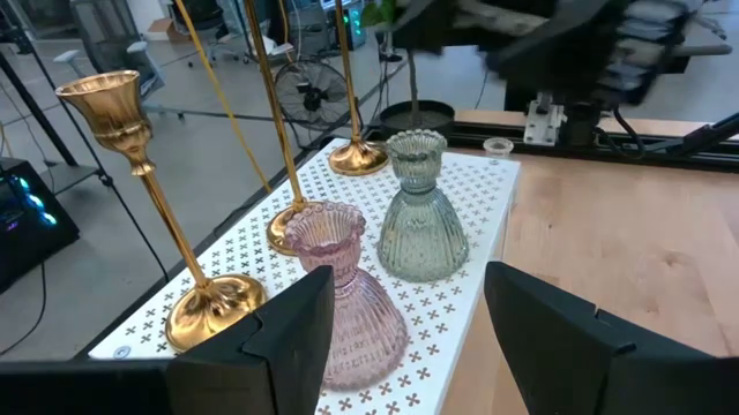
The end effector points straight at the gold holder at (224, 297) after shifting 10.7 cm left and 8.1 cm down.
Distance from the fingertips to the pink vase at (325, 232): 7.7 cm.
To be level with the gold holder at (224, 297), the gripper must still advance 11.3 cm.
